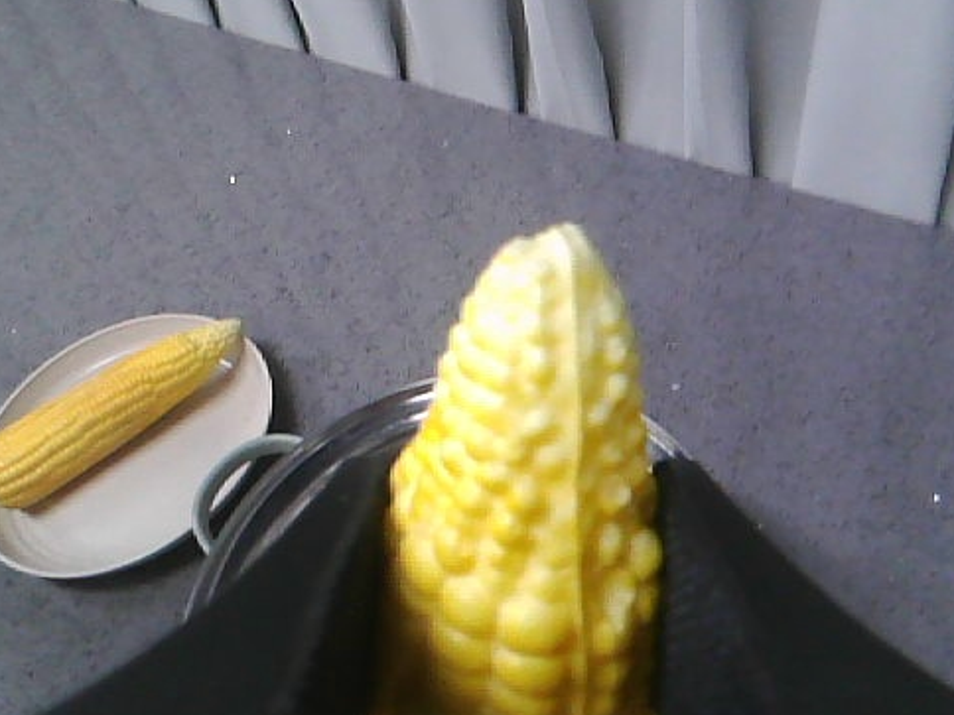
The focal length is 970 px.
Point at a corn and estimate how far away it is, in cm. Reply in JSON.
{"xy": [71, 432], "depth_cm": 60.2}
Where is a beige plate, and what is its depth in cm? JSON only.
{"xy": [123, 511], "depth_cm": 60.4}
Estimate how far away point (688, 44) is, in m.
0.647
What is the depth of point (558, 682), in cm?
10.0
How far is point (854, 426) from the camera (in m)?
0.564
